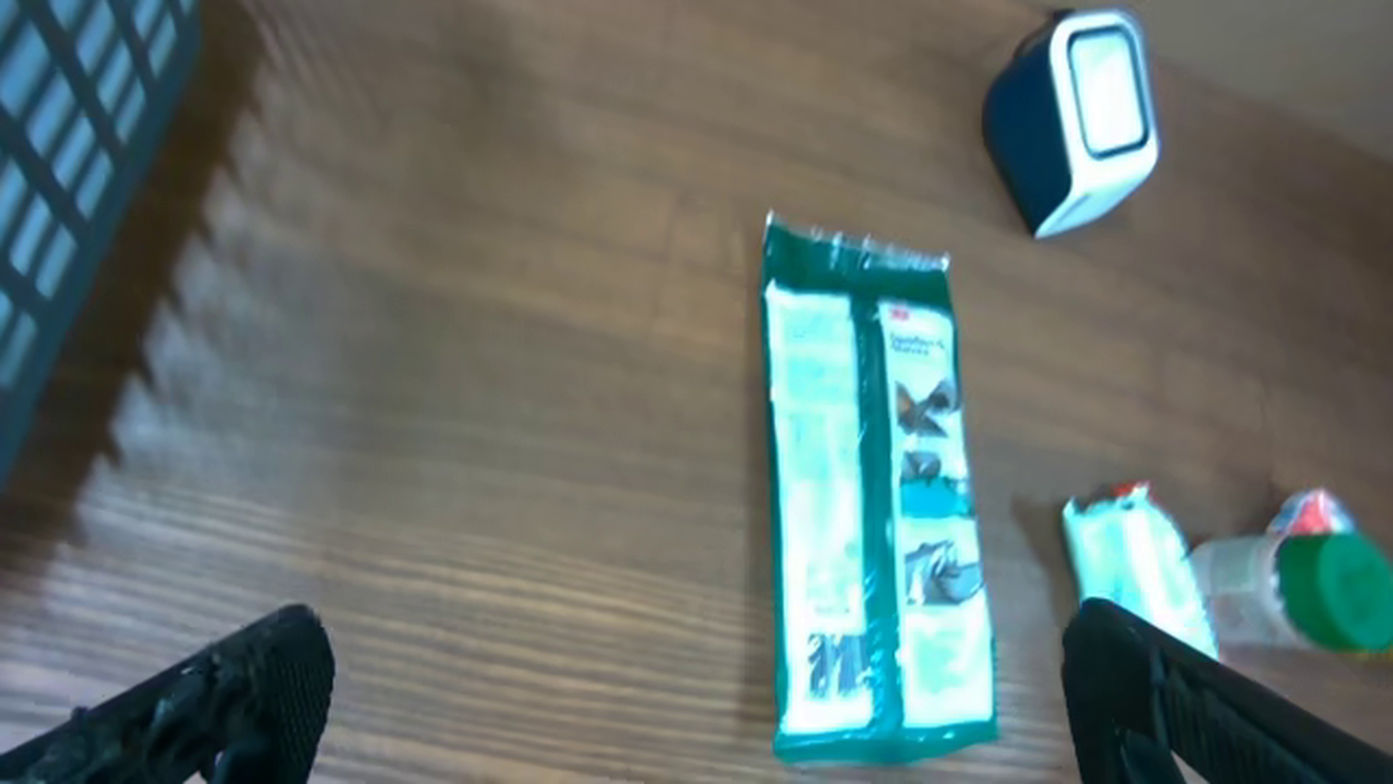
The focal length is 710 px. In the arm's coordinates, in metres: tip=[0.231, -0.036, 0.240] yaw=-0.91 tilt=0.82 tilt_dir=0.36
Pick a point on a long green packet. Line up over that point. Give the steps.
Long green packet: at (882, 621)
Where the gripper would land: (524, 630)
Gap right in the picture: about 0.181 m
Gap up in the picture: about 0.005 m
Picture right, in the arm's axes = (cos(yaw), sin(yaw)) = (cos(-0.91), sin(-0.91)) = (0.614, -0.790)
Picture up, in the arm's axes = (-sin(yaw), cos(yaw)) = (0.790, 0.614)
Move = gap right * picture right + gap up * picture up = 0.181 * (0.614, -0.790) + 0.005 * (0.790, 0.614) = (0.115, -0.140) m
Target = tip + move = (0.231, -0.036) + (0.115, -0.140) = (0.346, -0.176) m
Distance to move = sqrt(0.115^2 + (-0.140)^2) = 0.181 m
Already lined up (within 0.02 m)? 0.181 >= 0.02, so no
